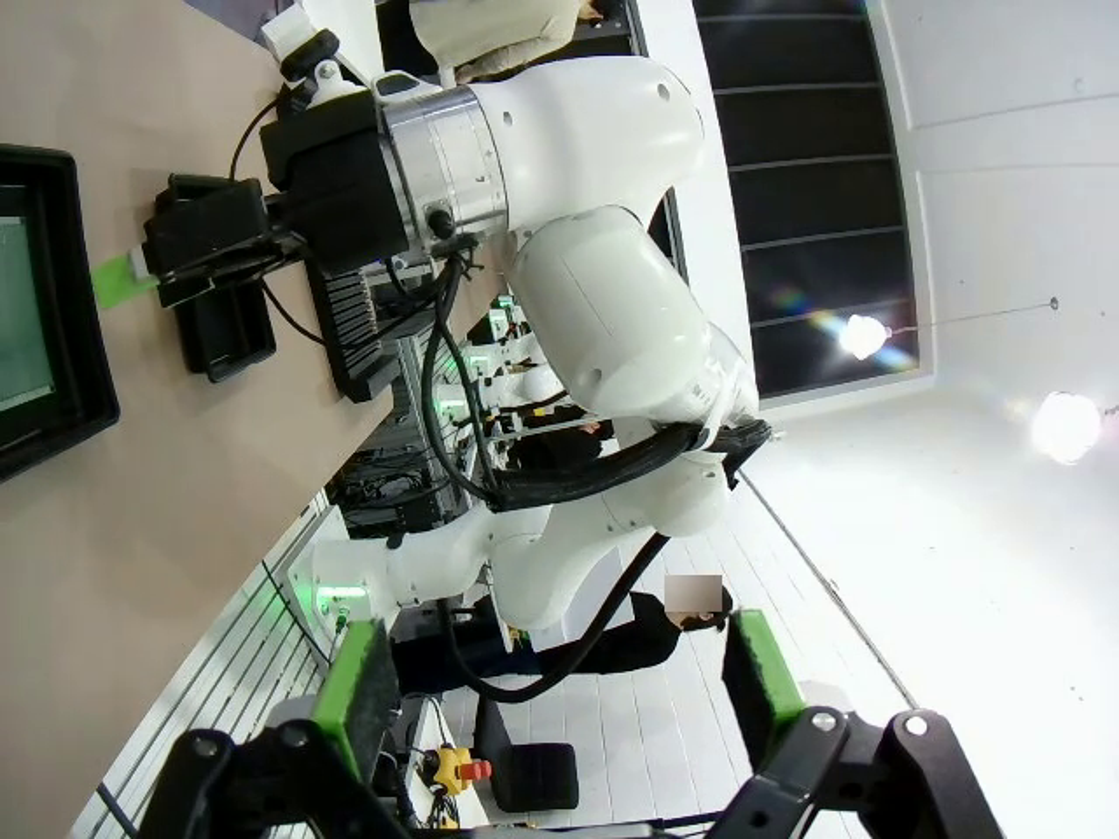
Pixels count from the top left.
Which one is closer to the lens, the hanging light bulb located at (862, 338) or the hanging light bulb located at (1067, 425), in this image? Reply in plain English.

The hanging light bulb located at (1067, 425), by the look of it.

